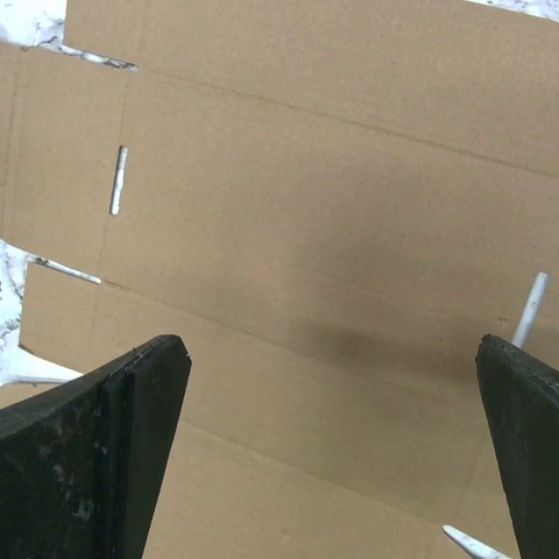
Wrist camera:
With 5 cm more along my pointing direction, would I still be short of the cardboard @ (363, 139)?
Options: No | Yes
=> Yes
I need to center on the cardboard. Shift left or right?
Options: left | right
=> right
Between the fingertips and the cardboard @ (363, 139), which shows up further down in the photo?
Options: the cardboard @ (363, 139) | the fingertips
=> the fingertips
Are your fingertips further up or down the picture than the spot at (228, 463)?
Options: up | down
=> up
